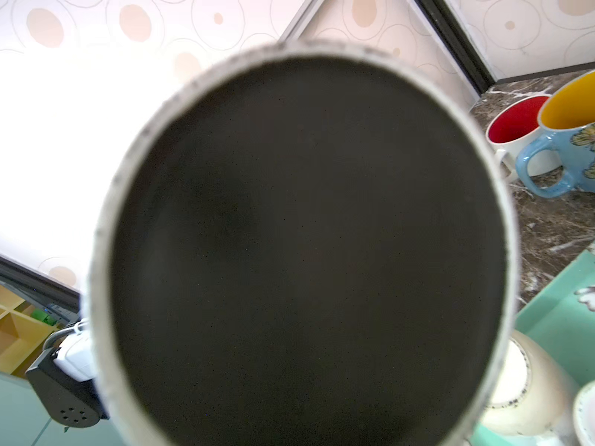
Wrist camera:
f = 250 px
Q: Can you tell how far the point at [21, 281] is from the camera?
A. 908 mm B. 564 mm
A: B.
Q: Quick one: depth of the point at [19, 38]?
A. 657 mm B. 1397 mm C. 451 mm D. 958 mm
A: C.
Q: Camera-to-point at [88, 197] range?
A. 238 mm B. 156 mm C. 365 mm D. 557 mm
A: D.
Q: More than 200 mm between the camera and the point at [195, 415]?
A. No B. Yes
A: A.
